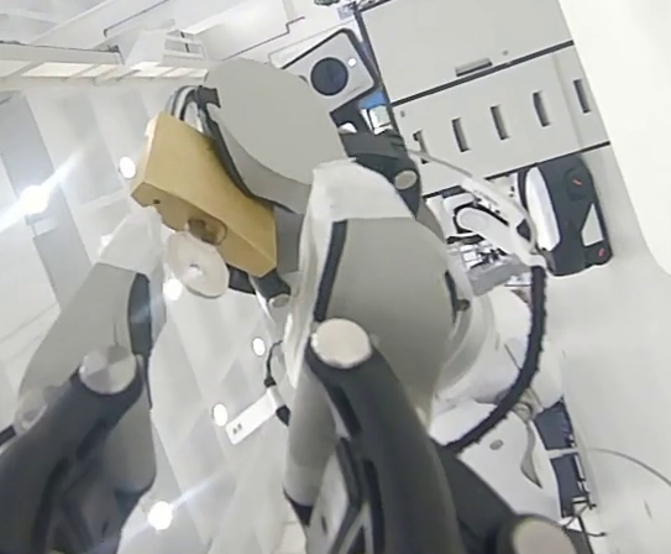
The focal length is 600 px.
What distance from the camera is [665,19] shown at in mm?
404

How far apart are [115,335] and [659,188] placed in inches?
21.27

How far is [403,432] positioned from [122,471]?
1.97 inches

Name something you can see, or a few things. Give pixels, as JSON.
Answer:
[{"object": "key", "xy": [197, 265]}]

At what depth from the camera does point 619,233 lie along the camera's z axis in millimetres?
3249

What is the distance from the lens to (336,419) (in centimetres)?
10.0

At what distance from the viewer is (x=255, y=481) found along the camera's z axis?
22.909ft

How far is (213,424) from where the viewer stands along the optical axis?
262.13 inches

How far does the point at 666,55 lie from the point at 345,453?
1.403ft

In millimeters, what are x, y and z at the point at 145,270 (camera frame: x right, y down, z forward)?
(-41, -1, 129)

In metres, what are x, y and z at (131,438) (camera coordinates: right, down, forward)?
(-0.036, 0.030, 0.106)

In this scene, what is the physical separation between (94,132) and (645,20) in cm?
641.2

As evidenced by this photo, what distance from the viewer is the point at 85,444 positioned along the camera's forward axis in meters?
0.091

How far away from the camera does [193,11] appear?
6.548 meters

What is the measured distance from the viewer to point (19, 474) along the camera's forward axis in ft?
0.260
